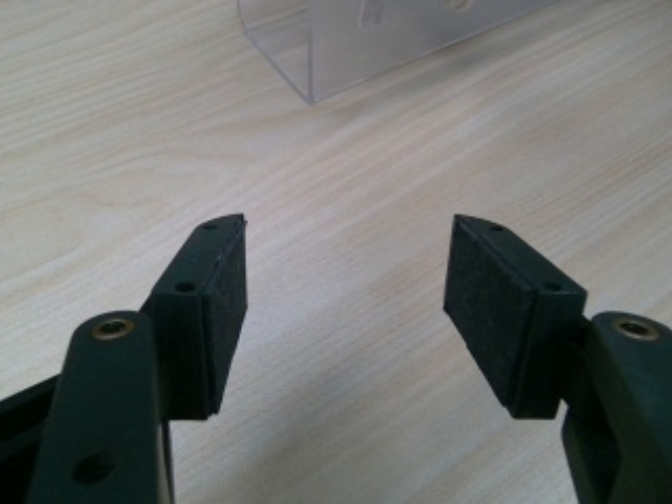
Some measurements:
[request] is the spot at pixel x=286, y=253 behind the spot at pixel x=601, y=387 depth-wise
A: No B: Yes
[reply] B
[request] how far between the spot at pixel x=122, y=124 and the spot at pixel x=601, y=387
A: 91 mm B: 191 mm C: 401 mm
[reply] B
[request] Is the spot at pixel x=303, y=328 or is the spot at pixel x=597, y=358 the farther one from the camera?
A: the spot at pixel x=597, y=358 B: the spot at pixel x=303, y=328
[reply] B
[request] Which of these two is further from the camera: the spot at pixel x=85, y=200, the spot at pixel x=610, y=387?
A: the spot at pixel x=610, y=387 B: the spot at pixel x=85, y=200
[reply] B
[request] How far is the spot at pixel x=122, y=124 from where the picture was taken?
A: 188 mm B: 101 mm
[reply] A
